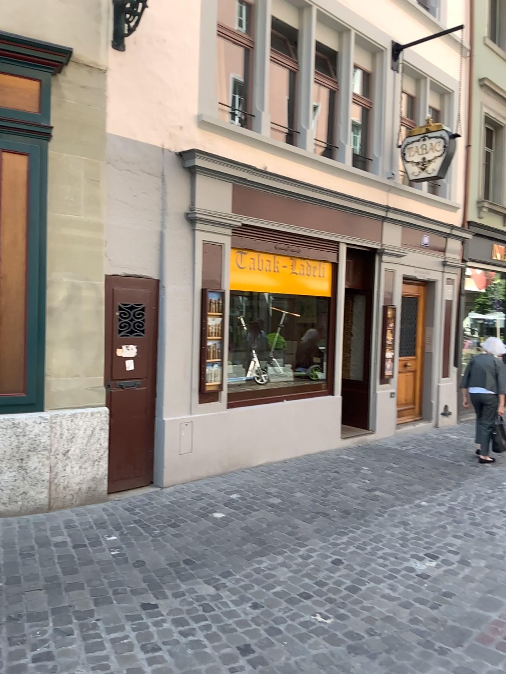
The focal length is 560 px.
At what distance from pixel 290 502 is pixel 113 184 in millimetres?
3135

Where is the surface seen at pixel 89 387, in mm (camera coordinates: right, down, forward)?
(-1365, 432, 4668)

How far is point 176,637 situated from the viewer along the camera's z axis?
2.82 meters

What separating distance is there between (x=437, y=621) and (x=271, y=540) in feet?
4.32

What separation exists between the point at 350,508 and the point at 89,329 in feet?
8.79

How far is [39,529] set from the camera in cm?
405

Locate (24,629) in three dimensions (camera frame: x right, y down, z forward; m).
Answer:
(-1.16, 1.48, 2.83)

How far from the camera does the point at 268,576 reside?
3.51 metres

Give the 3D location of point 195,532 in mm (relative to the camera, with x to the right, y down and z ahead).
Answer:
(-433, 1445, 4125)

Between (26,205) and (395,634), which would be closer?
(395,634)

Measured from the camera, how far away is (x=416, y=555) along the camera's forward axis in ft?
13.0

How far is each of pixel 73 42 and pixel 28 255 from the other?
1766 mm

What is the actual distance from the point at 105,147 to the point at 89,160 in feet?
0.70

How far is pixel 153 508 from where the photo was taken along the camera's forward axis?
15.0 feet

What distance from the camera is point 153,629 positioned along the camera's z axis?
288 cm

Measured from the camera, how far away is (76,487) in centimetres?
456

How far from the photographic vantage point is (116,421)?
488cm

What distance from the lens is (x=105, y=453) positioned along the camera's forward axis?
471cm

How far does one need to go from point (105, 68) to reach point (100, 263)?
162cm
